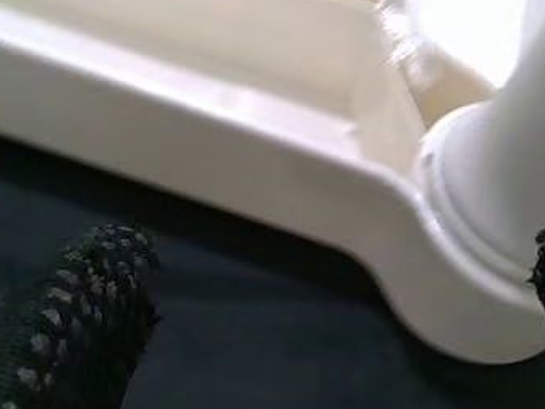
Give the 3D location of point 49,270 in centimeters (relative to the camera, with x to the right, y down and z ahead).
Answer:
(-2.7, 0.8, 7.9)

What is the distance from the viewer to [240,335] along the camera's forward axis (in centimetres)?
15.2

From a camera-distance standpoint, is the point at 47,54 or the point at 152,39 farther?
the point at 152,39

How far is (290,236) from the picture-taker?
169mm

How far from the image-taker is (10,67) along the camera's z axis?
0.479ft

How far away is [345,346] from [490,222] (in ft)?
0.14

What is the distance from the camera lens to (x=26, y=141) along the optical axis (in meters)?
0.17

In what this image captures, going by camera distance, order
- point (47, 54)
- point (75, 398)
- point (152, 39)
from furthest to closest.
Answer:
point (152, 39) > point (47, 54) > point (75, 398)

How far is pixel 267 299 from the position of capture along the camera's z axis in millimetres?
158

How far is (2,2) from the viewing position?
19.9cm

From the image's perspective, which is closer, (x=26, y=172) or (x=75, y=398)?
(x=75, y=398)

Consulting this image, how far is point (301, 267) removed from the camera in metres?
0.17

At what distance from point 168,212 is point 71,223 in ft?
0.08

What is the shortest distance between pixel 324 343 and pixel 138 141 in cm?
6.4

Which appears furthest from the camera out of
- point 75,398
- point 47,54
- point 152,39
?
point 152,39

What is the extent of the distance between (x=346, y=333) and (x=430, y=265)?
0.089 feet

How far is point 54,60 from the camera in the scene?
0.14m

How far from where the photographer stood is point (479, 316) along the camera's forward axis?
14.3 centimetres

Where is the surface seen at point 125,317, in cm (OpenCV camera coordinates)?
(-1.9, 1.5, 8.7)

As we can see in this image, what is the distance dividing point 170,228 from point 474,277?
0.07m

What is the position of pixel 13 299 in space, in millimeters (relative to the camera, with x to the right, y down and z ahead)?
(-30, 11, 76)

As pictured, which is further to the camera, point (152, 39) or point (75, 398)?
point (152, 39)

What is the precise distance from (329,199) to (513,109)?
0.142ft
